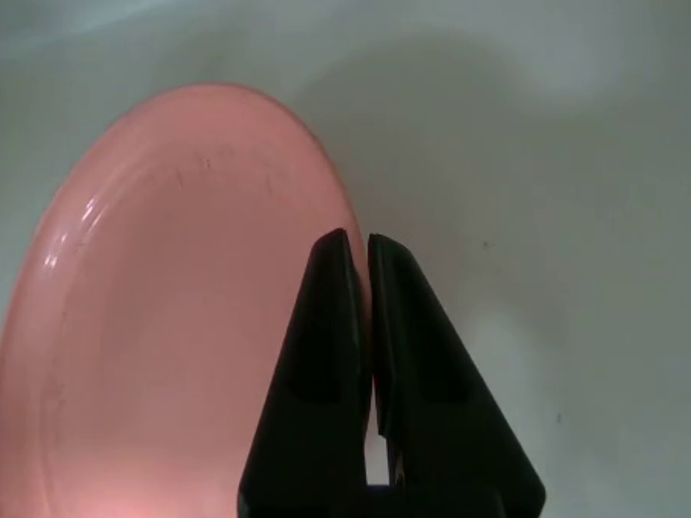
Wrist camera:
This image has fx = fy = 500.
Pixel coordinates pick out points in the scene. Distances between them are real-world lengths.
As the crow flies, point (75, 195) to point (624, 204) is 20.5 cm.
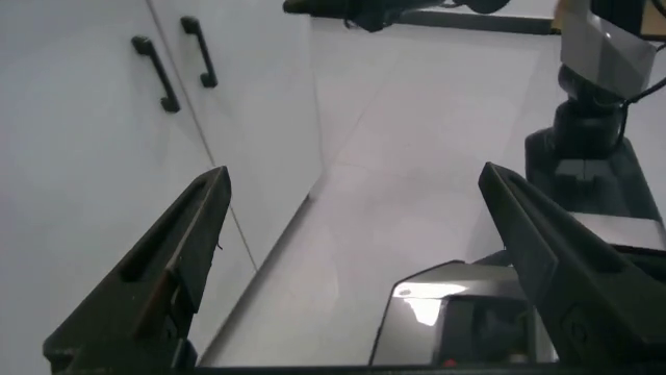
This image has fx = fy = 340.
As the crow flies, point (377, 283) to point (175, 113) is 65.6 cm.
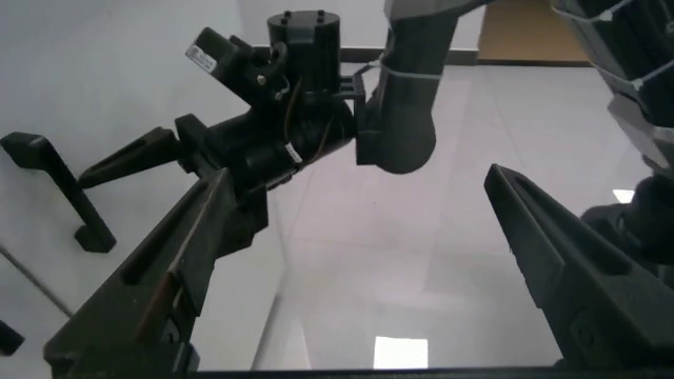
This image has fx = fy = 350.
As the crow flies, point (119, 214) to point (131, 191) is 2.6 cm.
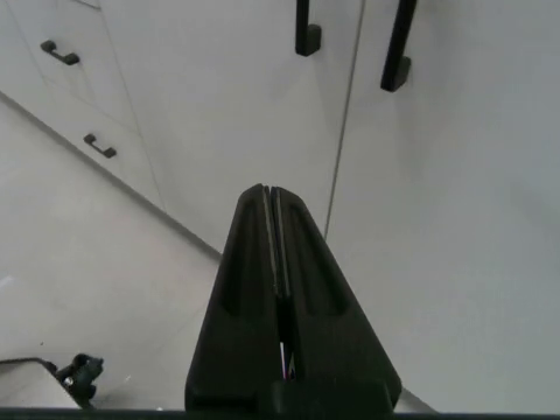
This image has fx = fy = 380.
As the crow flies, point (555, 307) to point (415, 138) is 19.2 cm.
